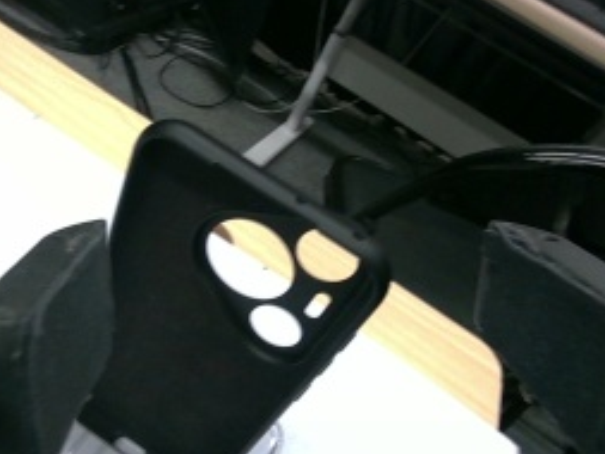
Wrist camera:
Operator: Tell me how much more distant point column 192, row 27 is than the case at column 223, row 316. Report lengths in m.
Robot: 1.85 meters.
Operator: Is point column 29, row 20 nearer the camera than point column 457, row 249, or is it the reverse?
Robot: Point column 457, row 249.
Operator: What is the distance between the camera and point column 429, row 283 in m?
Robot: 0.78 meters.
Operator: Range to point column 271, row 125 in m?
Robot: 1.76 meters.
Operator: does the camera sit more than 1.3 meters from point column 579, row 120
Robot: Yes.
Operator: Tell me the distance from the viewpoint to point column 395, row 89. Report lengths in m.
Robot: 1.57 meters.
